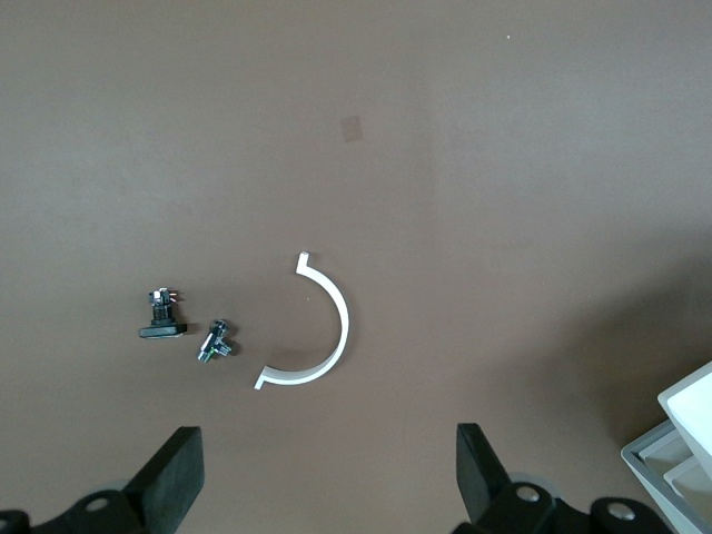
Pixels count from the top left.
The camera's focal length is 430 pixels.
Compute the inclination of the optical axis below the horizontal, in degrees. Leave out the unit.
81
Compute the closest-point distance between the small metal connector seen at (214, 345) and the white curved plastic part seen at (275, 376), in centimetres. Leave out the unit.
5
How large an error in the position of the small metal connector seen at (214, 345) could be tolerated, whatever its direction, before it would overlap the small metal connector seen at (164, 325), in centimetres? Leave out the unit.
3
